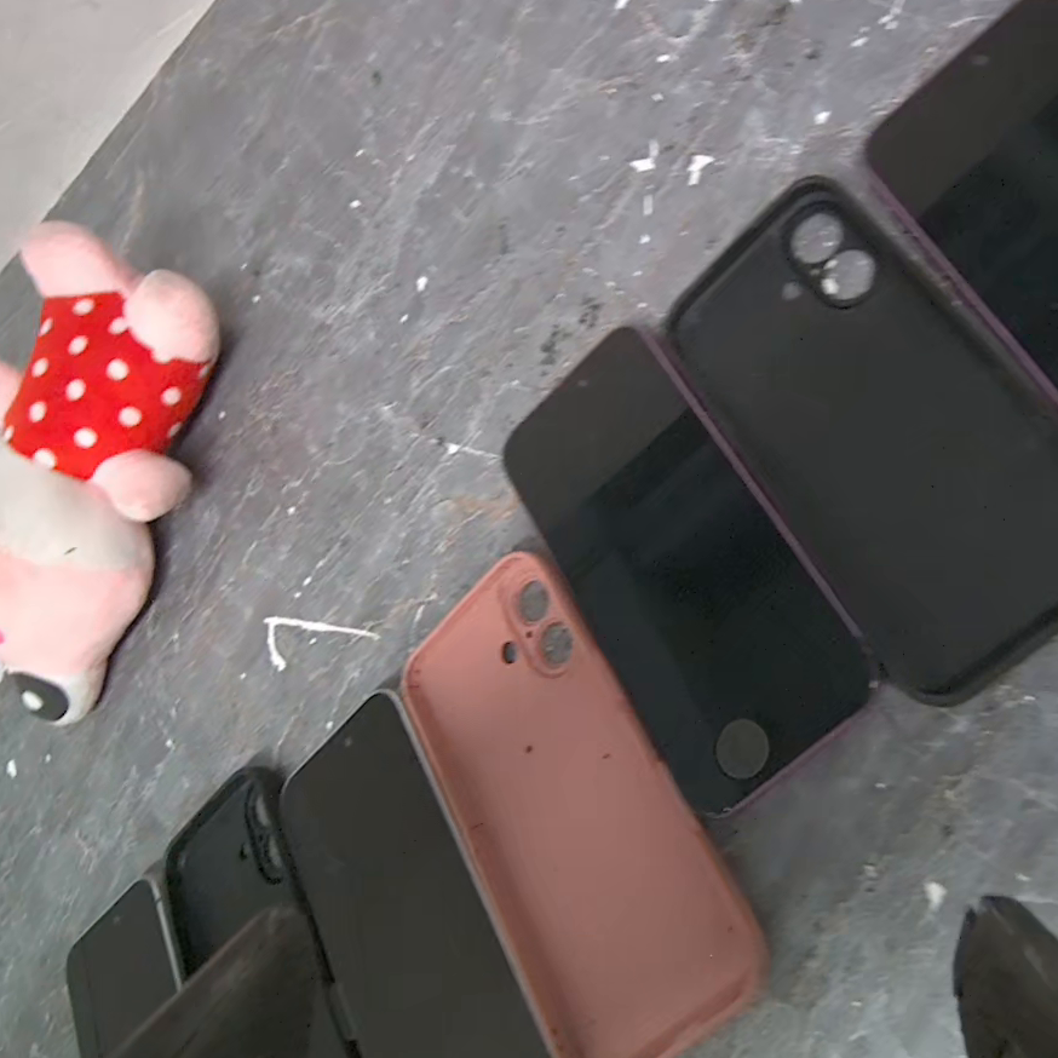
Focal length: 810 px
I need the length of the pink phone case at x=624, y=913.
Answer: 0.154 meters.
Estimate depth: the pink phone case at x=624, y=913.
Answer: 0.251 meters.
How long is the black phone case at x=962, y=519 at its longest point?
Answer: 0.154 meters.
